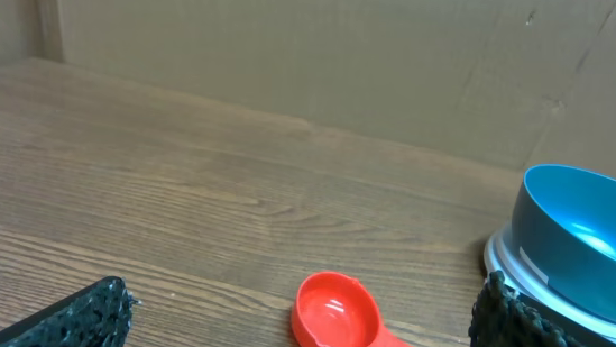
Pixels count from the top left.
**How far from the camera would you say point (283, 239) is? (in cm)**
about 35.6 centimeters

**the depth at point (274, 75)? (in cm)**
about 59.0 centimeters

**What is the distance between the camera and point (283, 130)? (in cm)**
about 56.4 centimeters

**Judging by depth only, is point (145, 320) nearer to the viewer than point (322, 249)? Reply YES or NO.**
YES

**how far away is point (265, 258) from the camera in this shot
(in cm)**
about 33.0 centimeters

